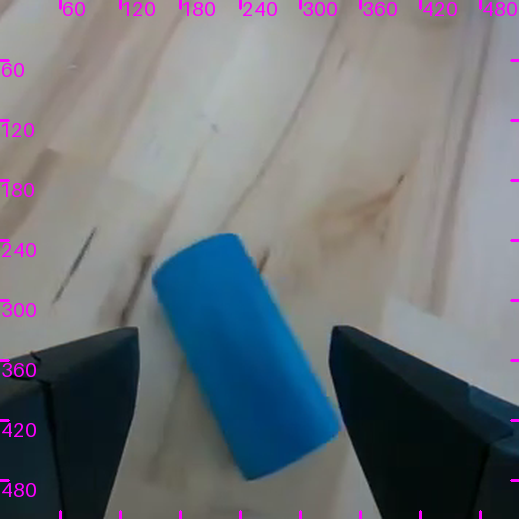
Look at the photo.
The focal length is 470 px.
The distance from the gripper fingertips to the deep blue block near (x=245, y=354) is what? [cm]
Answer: 1.6 cm.
